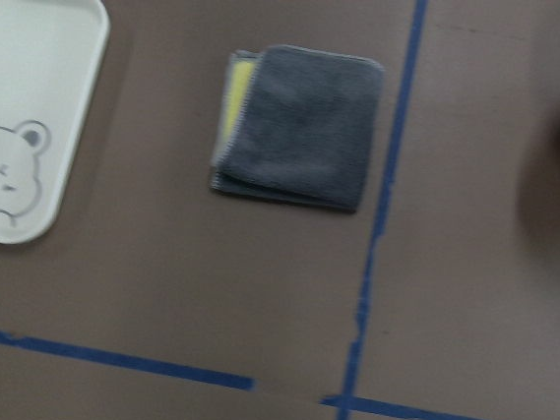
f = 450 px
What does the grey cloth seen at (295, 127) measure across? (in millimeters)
126 mm
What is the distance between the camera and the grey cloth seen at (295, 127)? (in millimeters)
367 mm
